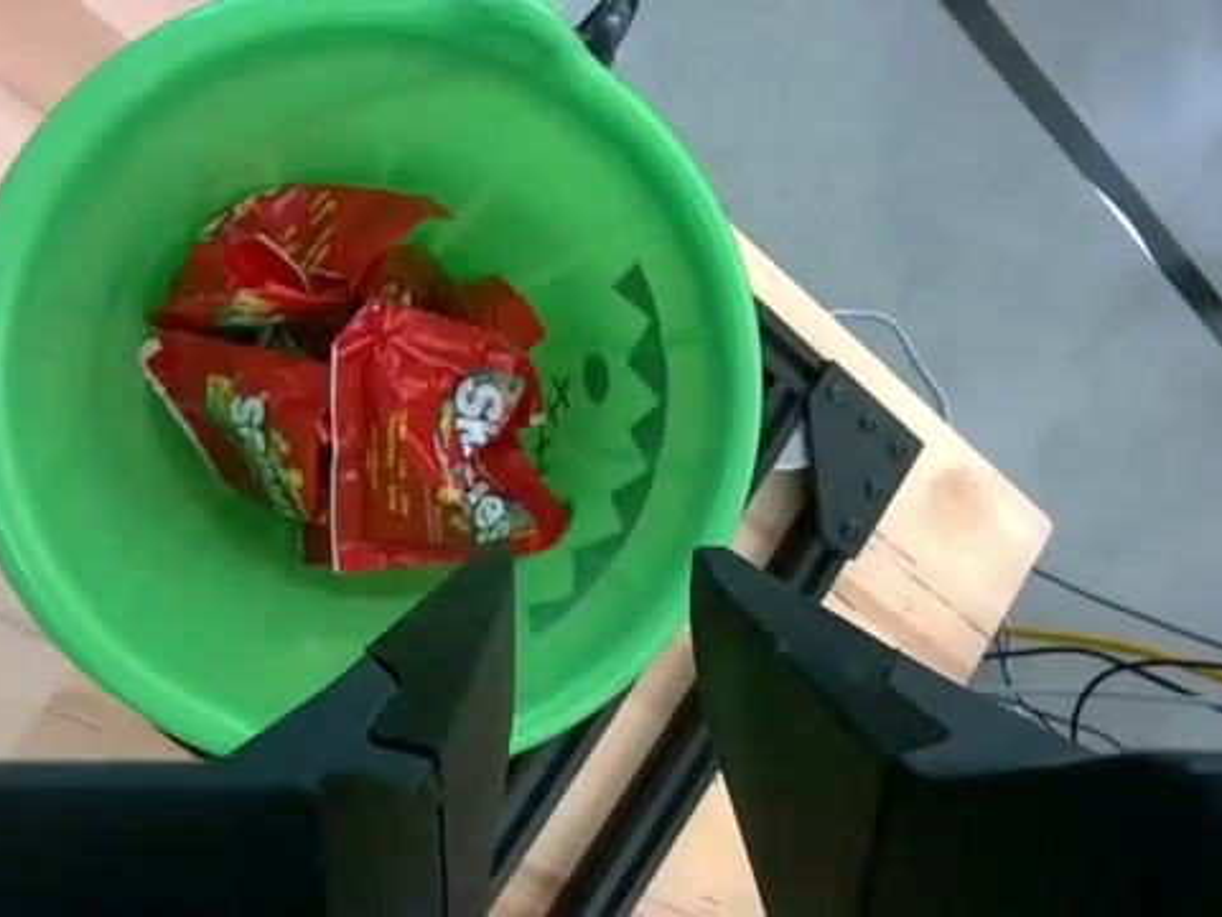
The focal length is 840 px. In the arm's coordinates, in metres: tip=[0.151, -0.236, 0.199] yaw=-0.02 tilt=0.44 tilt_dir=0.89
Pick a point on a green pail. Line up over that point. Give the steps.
Green pail: pixel (372, 658)
Going straight down, the gripper lands at: (455, 511)
Offset right in the picture ≈ -0.035 m
Offset up in the picture ≈ 0.000 m
Picture right, in the arm's axes = (cos(yaw), sin(yaw)) = (cos(-0.02), sin(-0.02)) = (1.000, -0.020)
Picture up, in the arm's axes = (-sin(yaw), cos(yaw)) = (0.020, 1.000)
Move = offset right · picture right + offset up · picture up = -0.035 · (1.000, -0.020) + 0.000 · (0.020, 1.000) = (-0.035, 0.001) m
Target = tip + move = (0.151, -0.236) + (-0.035, 0.001) = (0.116, -0.235) m
Length of the move = √((-0.035)² + 0.001²) = 0.035 m
Lined up to begin with (within 0.02 m)? 0.035 ≥ 0.02, so no
